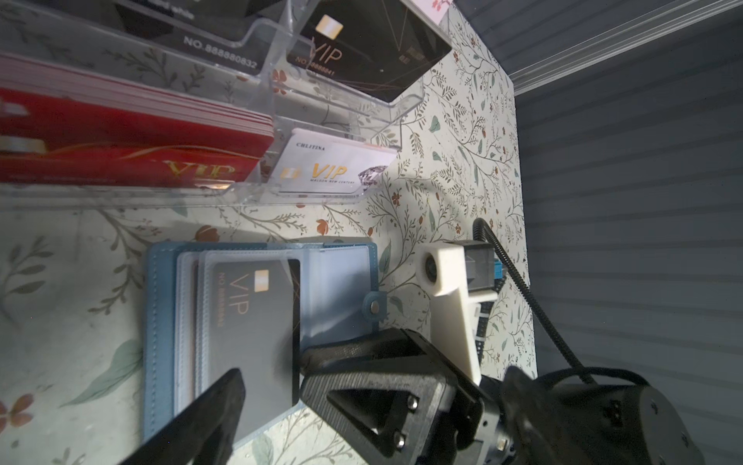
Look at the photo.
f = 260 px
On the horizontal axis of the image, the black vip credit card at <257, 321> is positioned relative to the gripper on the left.
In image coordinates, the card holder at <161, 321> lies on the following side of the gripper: left.
